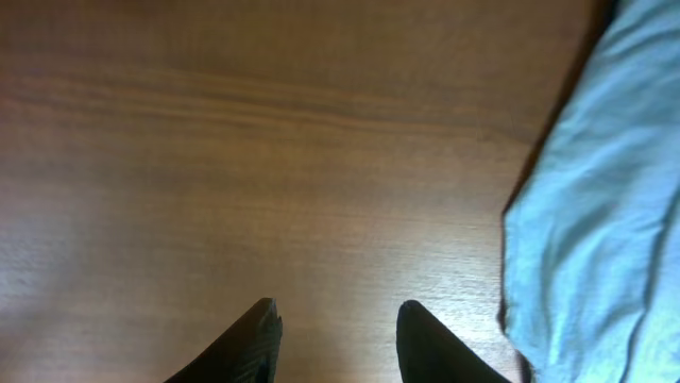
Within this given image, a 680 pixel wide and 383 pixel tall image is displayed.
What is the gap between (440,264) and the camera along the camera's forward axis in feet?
1.009

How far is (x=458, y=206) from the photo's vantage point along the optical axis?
29.8 centimetres

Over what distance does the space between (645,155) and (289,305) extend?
0.314 meters

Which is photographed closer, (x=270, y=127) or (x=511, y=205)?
(x=270, y=127)

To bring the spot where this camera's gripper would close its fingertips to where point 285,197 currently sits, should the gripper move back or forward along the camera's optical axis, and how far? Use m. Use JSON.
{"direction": "forward", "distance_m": 0.194}

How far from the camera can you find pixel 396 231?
0.982 ft

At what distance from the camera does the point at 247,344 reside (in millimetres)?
67

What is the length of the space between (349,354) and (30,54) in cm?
35.8

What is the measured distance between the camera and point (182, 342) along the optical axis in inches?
12.20

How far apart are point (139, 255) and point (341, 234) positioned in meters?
0.173

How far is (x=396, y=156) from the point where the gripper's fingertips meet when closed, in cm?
20.8

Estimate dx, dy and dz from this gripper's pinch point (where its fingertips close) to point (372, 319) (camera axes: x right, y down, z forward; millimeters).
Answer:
(33, 83, 220)

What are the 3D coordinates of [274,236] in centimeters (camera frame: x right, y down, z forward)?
(-5.3, 3.9, 29.5)

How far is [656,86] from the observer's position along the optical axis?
25.8 cm

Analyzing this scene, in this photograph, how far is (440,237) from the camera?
11.92 inches

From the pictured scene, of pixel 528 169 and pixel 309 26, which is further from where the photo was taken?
pixel 528 169

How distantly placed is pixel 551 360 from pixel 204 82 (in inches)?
14.94

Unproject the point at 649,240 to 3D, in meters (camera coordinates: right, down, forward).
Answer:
(0.256, 0.041, 0.279)

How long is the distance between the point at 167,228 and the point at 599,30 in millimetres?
390

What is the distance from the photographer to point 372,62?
27.1 cm

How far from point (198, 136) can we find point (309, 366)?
0.752 feet

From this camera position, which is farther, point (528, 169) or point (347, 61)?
point (528, 169)

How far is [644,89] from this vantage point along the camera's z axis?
260 mm

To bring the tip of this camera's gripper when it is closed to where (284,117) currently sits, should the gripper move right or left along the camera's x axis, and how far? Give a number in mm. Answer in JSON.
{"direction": "left", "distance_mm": 42}

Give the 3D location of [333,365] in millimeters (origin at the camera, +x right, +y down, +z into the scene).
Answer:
(-4, 164, 323)
